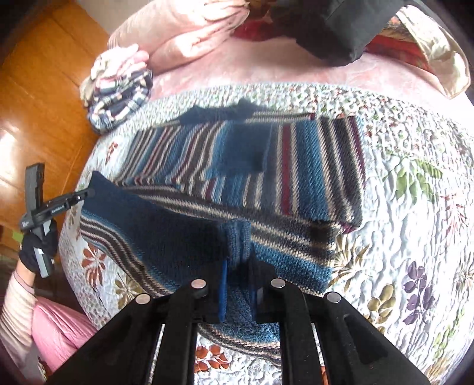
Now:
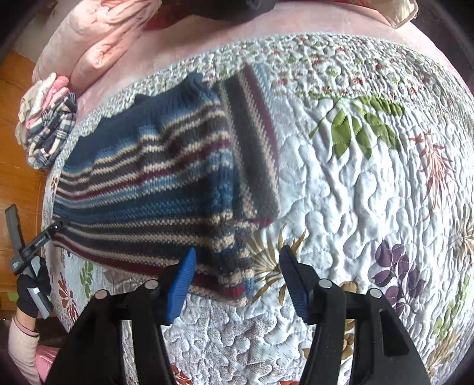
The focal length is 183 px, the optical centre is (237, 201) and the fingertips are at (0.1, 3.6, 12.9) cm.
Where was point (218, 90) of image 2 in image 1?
[326, 125]
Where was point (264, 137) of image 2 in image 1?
[359, 173]
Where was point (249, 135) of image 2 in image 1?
[350, 168]
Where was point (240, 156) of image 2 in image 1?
[342, 180]
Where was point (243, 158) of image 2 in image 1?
[345, 183]
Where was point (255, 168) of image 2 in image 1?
[353, 192]
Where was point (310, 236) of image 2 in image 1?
[372, 247]
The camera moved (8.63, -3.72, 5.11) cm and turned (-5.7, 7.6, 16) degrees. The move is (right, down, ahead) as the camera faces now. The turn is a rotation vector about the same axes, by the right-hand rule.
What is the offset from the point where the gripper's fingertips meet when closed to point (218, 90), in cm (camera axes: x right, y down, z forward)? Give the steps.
Same point in image 1: (326, 125)
Lens distortion: too large to triangulate
Depth ~ 17.7 cm
Right of the camera ~ -2.1 cm
Down from the camera ~ -12.6 cm
Offset = (right, down, depth) - fingertips = (-2.1, -12.6, 17.7) - (0.1, 3.6, 12.9) = (-2.2, -16.2, 4.8) cm
Would the fingertips close on that exact spot? no
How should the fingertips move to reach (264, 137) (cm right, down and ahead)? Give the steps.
Same point in image 1: (359, 173)
Lens distortion: too large to triangulate
Depth ~ 14.8 cm
Right of the camera ~ 2.3 cm
Down from the camera ~ -5.5 cm
Offset = (right, down, depth) - fingertips = (2.3, -5.5, 14.8) - (0.1, 3.6, 12.9) = (2.2, -9.1, 1.9) cm
Would the fingertips close on that exact spot? no
